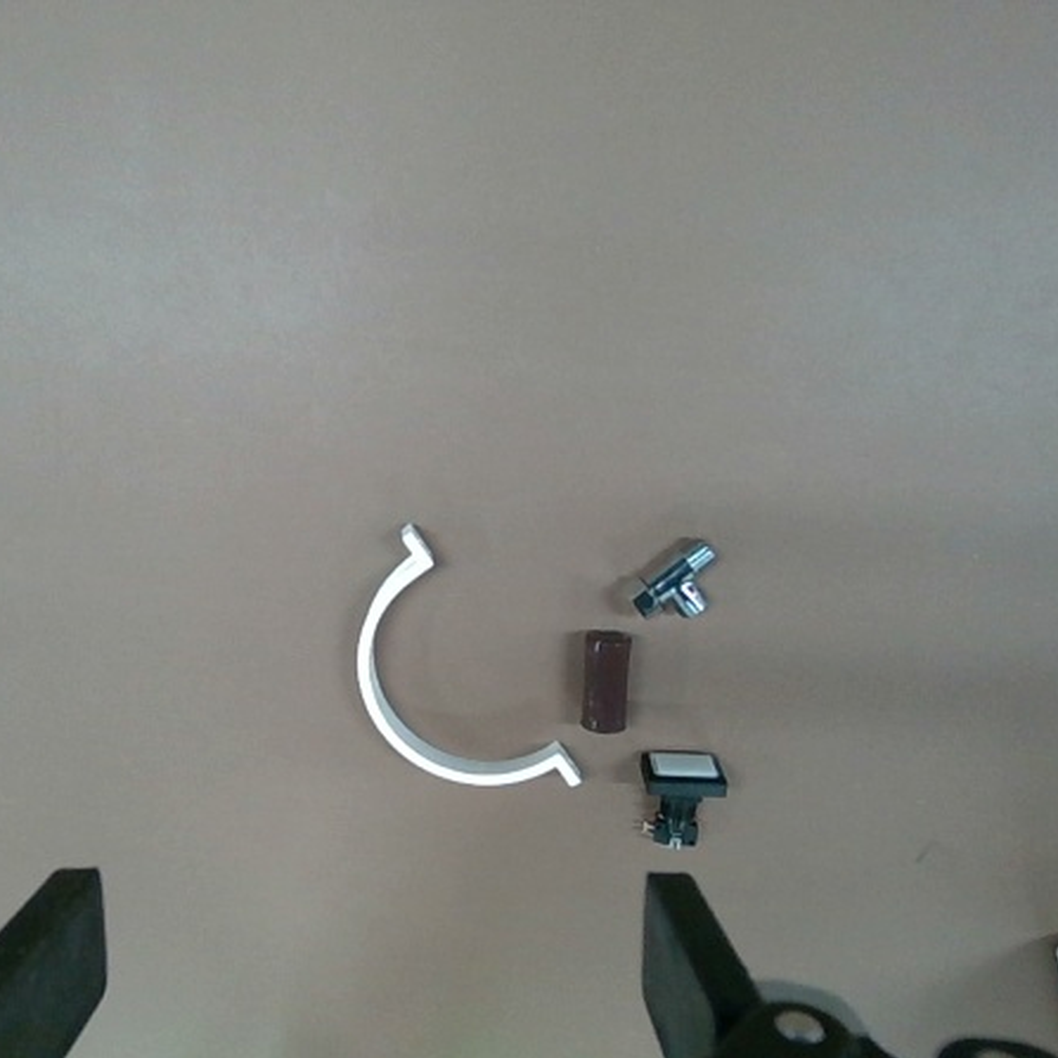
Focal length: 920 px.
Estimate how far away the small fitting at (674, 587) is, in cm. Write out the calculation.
True span ≈ 3.7 cm
Edge pixels: (674, 550), (674, 609)
Span in pixels = 609 - 550 = 59 px
Distance = focal length × true span / span in pixels = 920 × 3.7 / 59 = 57.7 cm
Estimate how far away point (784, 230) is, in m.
0.537
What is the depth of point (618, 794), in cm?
61.6
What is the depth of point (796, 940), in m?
0.632
